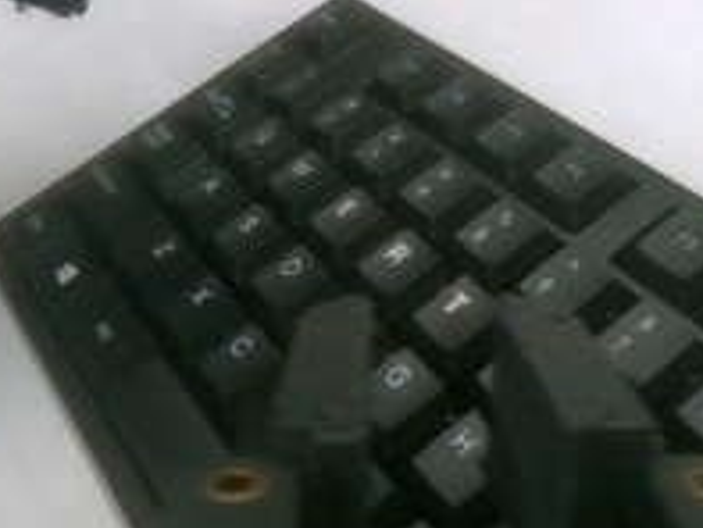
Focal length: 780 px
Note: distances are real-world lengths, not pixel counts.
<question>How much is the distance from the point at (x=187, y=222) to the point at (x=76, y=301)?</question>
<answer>Around 3.2 cm, point to point.</answer>
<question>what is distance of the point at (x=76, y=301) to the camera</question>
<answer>Depth: 18.0 cm.</answer>
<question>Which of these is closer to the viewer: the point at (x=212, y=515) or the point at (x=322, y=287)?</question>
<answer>The point at (x=212, y=515) is nearer the lens.</answer>
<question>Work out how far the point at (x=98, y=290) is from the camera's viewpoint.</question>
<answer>Depth: 18.0 cm.</answer>
